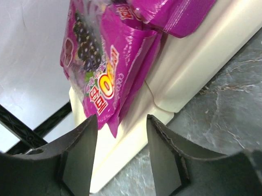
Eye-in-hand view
Along the gripper's forward direction, how far do the fingertips have left to the purple bag near column 103, row 82?
A) 0.017 meters
B) 0.031 meters
C) 0.055 meters
C) 0.055 meters
How far does the purple bag near column 103, row 82 sit to either side of the jaws?
A) left 0.021 meters
B) right 0.021 meters
A) left 0.021 meters
